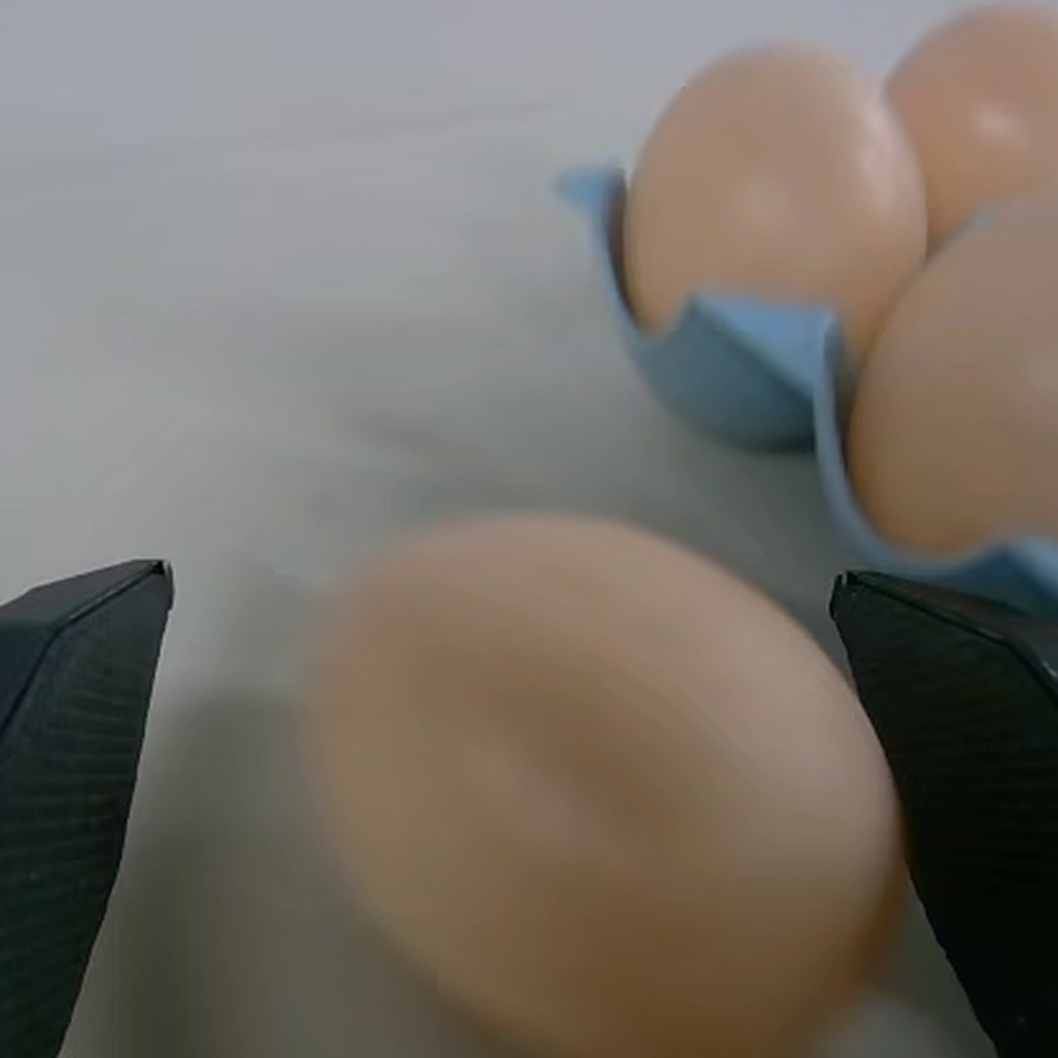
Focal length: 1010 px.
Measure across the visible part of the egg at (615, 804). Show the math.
Real size ~ 4.9 cm
Opposite edges: (367, 571), (838, 1013)
Size in the image = sqrt((838 - 367)**2 + (1013 - 571)**2) = 646 px
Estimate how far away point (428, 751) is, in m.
0.076
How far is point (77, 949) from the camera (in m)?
0.073
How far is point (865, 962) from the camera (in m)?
0.071
